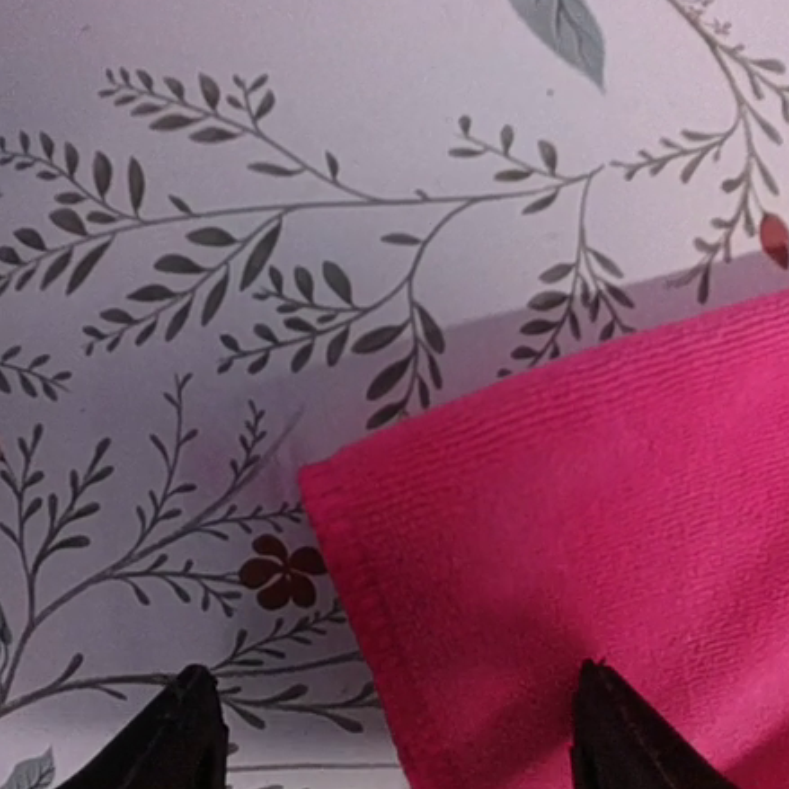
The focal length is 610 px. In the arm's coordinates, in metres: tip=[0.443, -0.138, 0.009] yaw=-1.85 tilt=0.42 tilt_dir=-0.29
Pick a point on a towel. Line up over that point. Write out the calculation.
Towel: pixel (719, 504)
Where the gripper would land: (398, 698)
Offset right in the picture ≈ 0.053 m
Offset up in the picture ≈ 0.033 m
Picture right, in the arm's axes = (cos(yaw), sin(yaw)) = (cos(-1.85), sin(-1.85)) = (-0.276, -0.961)
Picture up, in the arm's axes = (-sin(yaw), cos(yaw)) = (0.961, -0.276)
Move = offset right × picture right + offset up × picture up = 0.053 × (-0.276, -0.961) + 0.033 × (0.961, -0.276) = (0.017, -0.060) m
New position = tip + move = (0.443, -0.138) + (0.017, -0.060) = (0.460, -0.198) m
Length of the move = √(0.017² + (-0.060)²) = 0.062 m
Lined up before the move (within 0.02 m)? 0.062 ≥ 0.02, so no
